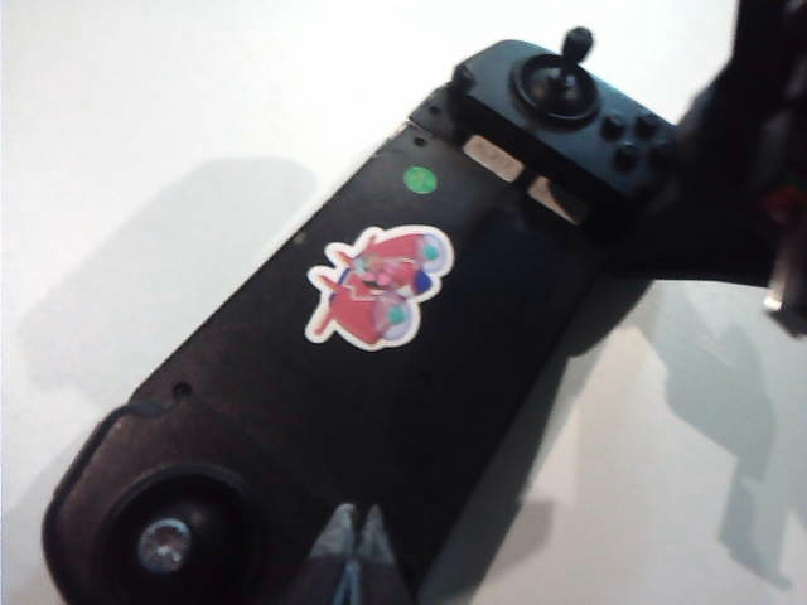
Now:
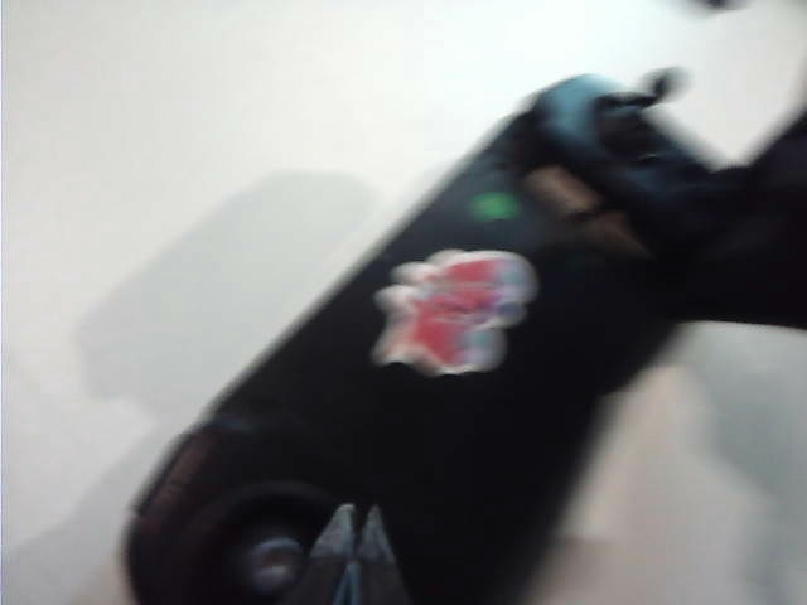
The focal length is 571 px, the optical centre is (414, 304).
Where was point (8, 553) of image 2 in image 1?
out of view
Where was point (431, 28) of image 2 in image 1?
[373, 1]
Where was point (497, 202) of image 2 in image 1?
[422, 175]
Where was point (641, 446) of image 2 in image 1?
[585, 408]
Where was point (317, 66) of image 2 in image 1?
[253, 50]
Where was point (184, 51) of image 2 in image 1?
[118, 47]
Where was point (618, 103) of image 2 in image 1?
[544, 66]
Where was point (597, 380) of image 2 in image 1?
[517, 347]
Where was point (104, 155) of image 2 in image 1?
[41, 157]
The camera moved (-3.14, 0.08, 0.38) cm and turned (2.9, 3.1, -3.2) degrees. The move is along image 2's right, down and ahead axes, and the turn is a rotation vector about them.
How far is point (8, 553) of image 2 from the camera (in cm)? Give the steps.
In image 1: out of view, so can't triangulate
Depth ≈ 12.9 cm
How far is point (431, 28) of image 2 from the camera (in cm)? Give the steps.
In image 1: (373, 1)
Lens distortion: small
With the camera's turn undone = (373, 1) rotated by (-2.9, -3.1, 3.2) degrees = (359, 33)
Disparity in x = 359 − 431 = -72 px
Pixels from centre = 359 − 414 = -55 px
Depth = (focal length × move right − pixels from centre × move ahead) ÷ disparity = (571 × (-3.14) − (-55) × 0.38) ÷ (-72) = (-1792.94 − (-20.9)) ÷ (-72) = -1772.04 ÷ (-72) = 24.6 cm
